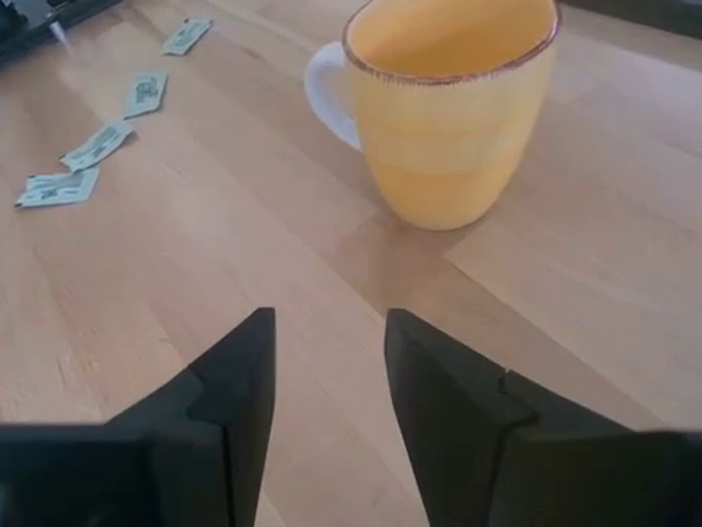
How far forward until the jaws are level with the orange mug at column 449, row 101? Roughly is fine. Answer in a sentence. The forward offset of the orange mug at column 449, row 101 from the gripper's fingertips along the gripper's axis is 10 cm.
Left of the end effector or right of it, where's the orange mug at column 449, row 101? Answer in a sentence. To grasp the orange mug at column 449, row 101, the jaws have to slide right.
